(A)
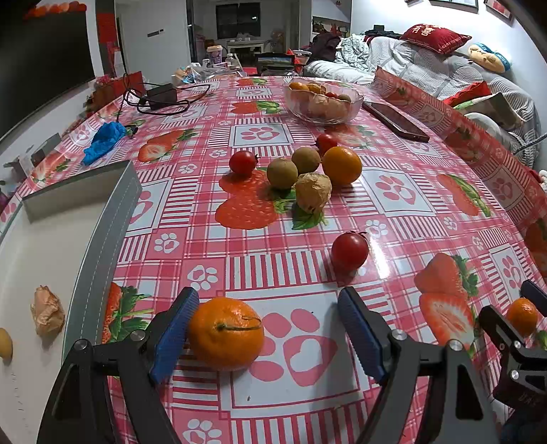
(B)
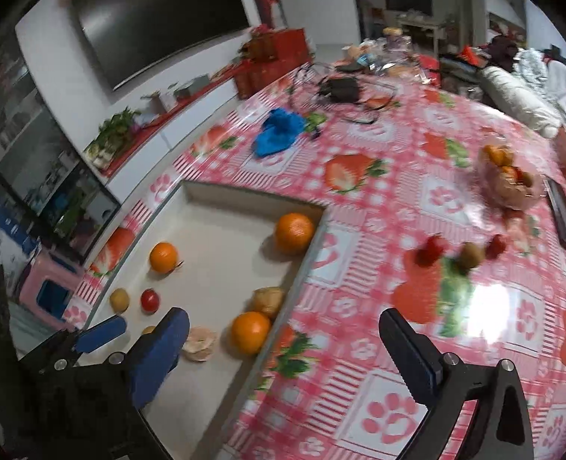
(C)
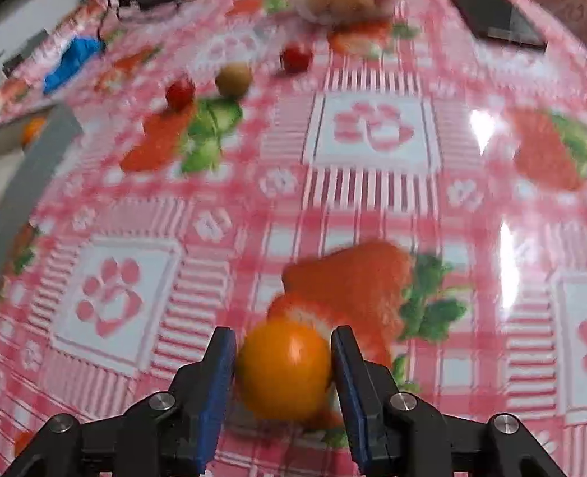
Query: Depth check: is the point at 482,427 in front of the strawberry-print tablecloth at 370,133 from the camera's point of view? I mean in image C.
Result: yes
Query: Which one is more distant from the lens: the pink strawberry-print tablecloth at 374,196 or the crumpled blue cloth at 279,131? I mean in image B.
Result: the crumpled blue cloth
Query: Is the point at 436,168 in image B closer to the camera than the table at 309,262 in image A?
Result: no
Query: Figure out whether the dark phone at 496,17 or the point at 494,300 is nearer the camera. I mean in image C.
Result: the point at 494,300
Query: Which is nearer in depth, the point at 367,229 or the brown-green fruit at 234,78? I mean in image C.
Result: the point at 367,229
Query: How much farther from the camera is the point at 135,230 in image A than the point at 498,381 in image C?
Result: 1.6 inches
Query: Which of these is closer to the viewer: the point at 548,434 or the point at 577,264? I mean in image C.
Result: the point at 548,434
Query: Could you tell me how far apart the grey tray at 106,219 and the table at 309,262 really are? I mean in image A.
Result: 5.5 inches
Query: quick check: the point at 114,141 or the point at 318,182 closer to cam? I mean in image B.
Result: the point at 318,182
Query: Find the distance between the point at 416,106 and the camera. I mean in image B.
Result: 14.5 inches
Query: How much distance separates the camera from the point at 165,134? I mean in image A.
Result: 10.7 inches
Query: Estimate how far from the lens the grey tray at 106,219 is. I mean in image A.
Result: 4.6 inches
